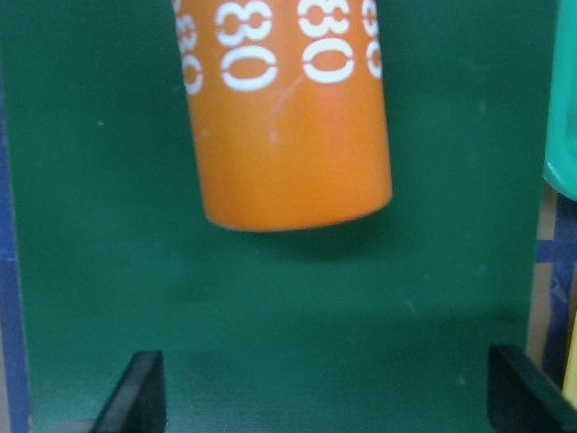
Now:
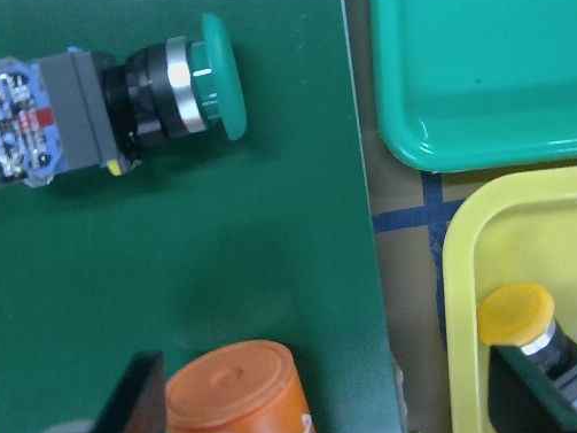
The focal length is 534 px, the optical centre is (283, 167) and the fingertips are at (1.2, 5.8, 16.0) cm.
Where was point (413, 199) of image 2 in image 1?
[544, 231]
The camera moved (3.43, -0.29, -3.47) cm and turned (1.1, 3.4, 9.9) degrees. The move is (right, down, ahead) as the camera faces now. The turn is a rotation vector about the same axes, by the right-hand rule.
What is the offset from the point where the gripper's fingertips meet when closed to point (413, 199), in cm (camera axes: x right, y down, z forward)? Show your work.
In image 1: (544, 231)
Lens distortion: small
Without the rotation = (544, 231) rotated by (-1.1, -3.4, -9.9) degrees = (514, 197)
Shift in x = 514 − 413 = 101 px
Pixels from centre = 514 − 283 = 231 px
Depth = (focal length × move right − pixels from centre × move ahead) / shift = (534 × 3.43 − 231 × (-3.47)) / 101 = (1831.62 − (-801.57)) / 101 = 2633.19 / 101 = 26.1 cm
Right of the camera = (x − centre x) × depth / focal length = (413 − 283) × 26.1 / 534 = 6.4 cm
Down from the camera = (y − centre y) × depth / focal length = (199 − 167) × 26.1 / 534 = 1.6 cm
From the fingertips = (right, down, depth) − fingertips = (6.4, 1.6, 26.1) − (1.2, 5.8, 16.0) = (5.2, -4.2, 10.1) cm
Is that point where the fingertips would close? no
